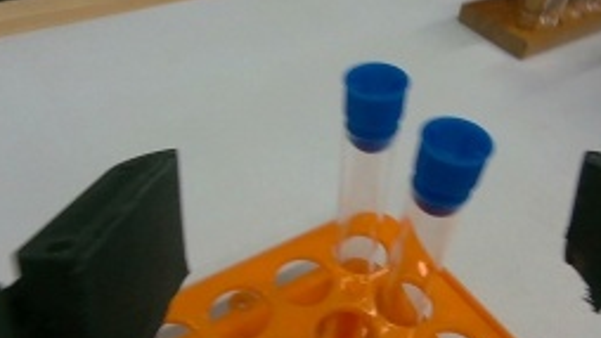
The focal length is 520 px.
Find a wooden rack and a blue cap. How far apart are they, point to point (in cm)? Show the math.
Wooden rack: pixel (500, 15), depth ≈ 39.6 cm
Blue cap: pixel (375, 79), depth ≈ 12.9 cm
Gap across the image ≈ 15.3 cm
Depth gap = 39.6 - 12.9 = 26.7 cm
Total distance = sqrt(gap across the image^2 + depth gap^2) = sqrt(15.3^2 + 26.7^2) = 30.8 cm
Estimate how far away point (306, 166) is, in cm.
27.4
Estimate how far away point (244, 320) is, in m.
0.153
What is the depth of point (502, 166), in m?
0.287
